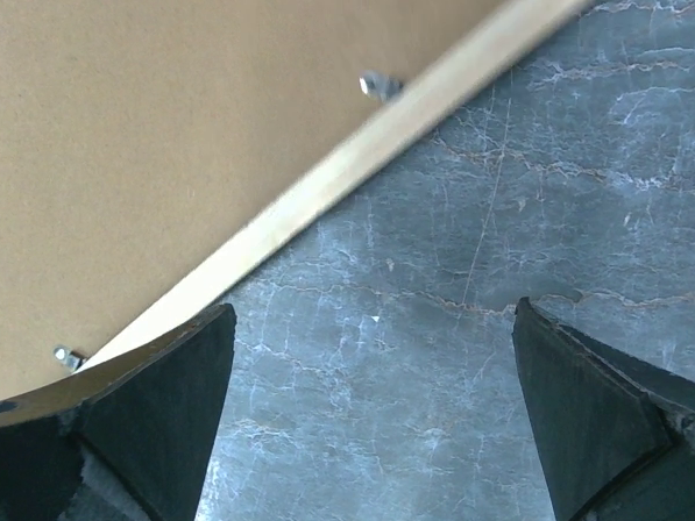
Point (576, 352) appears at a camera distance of 100 millimeters.
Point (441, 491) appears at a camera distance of 224 millimeters.
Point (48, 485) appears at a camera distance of 68 millimeters.
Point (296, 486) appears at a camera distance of 241 millimeters.
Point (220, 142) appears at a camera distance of 215 millimeters.
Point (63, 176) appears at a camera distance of 234 millimeters.
